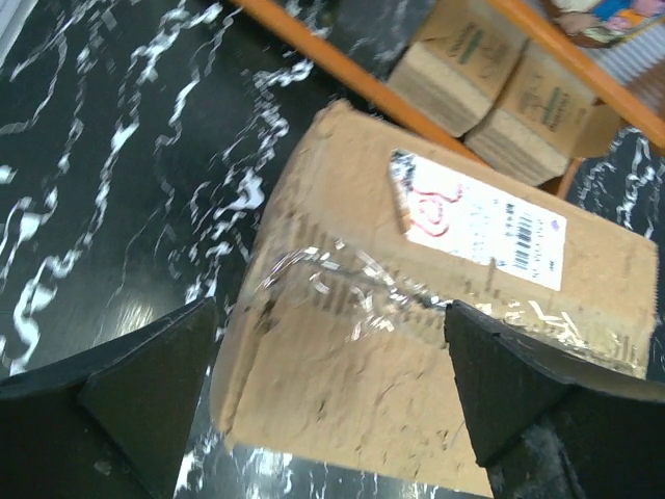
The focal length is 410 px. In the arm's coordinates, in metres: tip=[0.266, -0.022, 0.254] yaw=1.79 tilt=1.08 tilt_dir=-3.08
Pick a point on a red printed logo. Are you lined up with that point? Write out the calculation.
Red printed logo: pixel (428, 207)
Spot straight below the gripper: (297, 311)
Offset right in the picture ≈ 0.075 m
Offset up in the picture ≈ 0.061 m
Picture right, in the arm's axes = (cos(yaw), sin(yaw)) = (cos(1.79), sin(1.79)) = (-0.217, 0.976)
Picture up, in the arm's axes = (-sin(yaw), cos(yaw)) = (-0.976, -0.217)
Move = offset right × picture right + offset up × picture up = 0.075 × (-0.217, 0.976) + 0.061 × (-0.976, -0.217) = (-0.076, 0.060) m
Target = tip + move = (0.266, -0.022) + (-0.076, 0.060) = (0.190, 0.038) m
Length of the move = √((-0.076)² + 0.060²) = 0.097 m
Lined up (within 0.02 m)? 0.097 ≥ 0.02, so no
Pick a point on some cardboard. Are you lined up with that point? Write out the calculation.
Cardboard: pixel (370, 404)
Spot straight below the gripper: (297, 311)
Offset right in the picture ≈ 0.041 m
Offset up in the picture ≈ -0.046 m
Picture right, in the arm's axes = (cos(yaw), sin(yaw)) = (cos(1.79), sin(1.79)) = (-0.217, 0.976)
Picture up, in the arm's axes = (-sin(yaw), cos(yaw)) = (-0.976, -0.217)
Move = offset right × picture right + offset up × picture up = 0.041 × (-0.217, 0.976) + (-0.046) × (-0.976, -0.217) = (0.036, 0.050) m
Target = tip + move = (0.266, -0.022) + (0.036, 0.050) = (0.302, 0.028) m
Length of the move = √(0.036² + 0.050²) = 0.062 m
Lined up (within 0.02 m)? 0.062 ≥ 0.02, so no
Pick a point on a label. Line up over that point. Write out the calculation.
Label: pixel (460, 217)
Spot straight below the gripper: (297, 311)
Offset right in the picture ≈ 0.097 m
Offset up in the picture ≈ 0.057 m
Picture right, in the arm's axes = (cos(yaw), sin(yaw)) = (cos(1.79), sin(1.79)) = (-0.217, 0.976)
Picture up, in the arm's axes = (-sin(yaw), cos(yaw)) = (-0.976, -0.217)
Move = offset right × picture right + offset up × picture up = 0.097 × (-0.217, 0.976) + 0.057 × (-0.976, -0.217) = (-0.077, 0.082) m
Target = tip + move = (0.266, -0.022) + (-0.077, 0.082) = (0.189, 0.060) m
Length of the move = √((-0.077)² + 0.082²) = 0.112 m
Lined up before moving (within 0.02 m)? 0.112 ≥ 0.02, so no
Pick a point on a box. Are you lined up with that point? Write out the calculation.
Box: pixel (548, 120)
Spot straight below the gripper: (297, 311)
Offset right in the picture ≈ 0.289 m
Offset up in the picture ≈ 0.213 m
Picture right, in the arm's axes = (cos(yaw), sin(yaw)) = (cos(1.79), sin(1.79)) = (-0.217, 0.976)
Picture up, in the arm's axes = (-sin(yaw), cos(yaw)) = (-0.976, -0.217)
Move = offset right × picture right + offset up × picture up = 0.289 × (-0.217, 0.976) + 0.213 × (-0.976, -0.217) = (-0.271, 0.236) m
Target = tip + move = (0.266, -0.022) + (-0.271, 0.236) = (-0.005, 0.214) m
Length of the move = √((-0.271)² + 0.236²) = 0.359 m
Lined up (within 0.02 m)? 0.359 ≥ 0.02, so no
